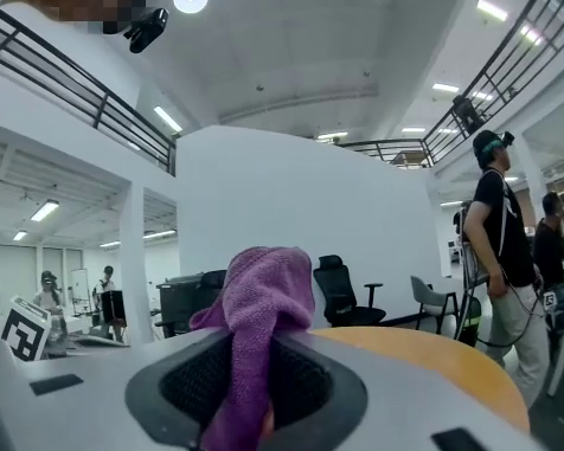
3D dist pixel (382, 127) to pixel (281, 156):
222.1 inches
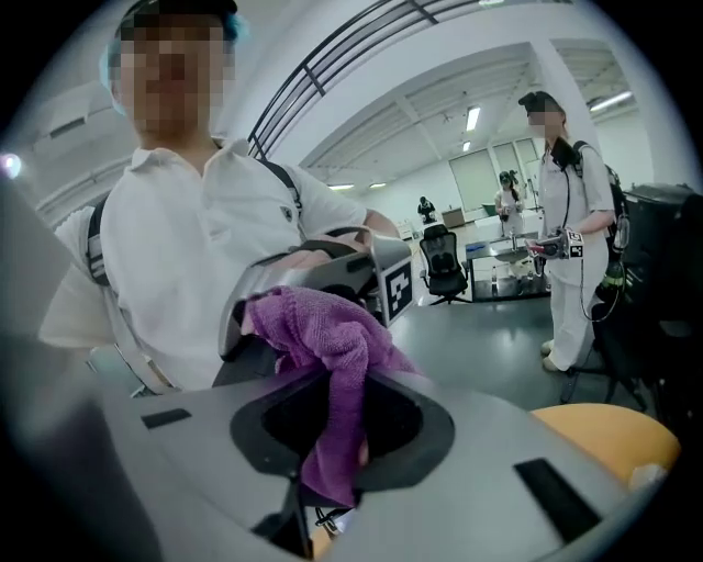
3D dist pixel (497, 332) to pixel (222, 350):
68.4 inches
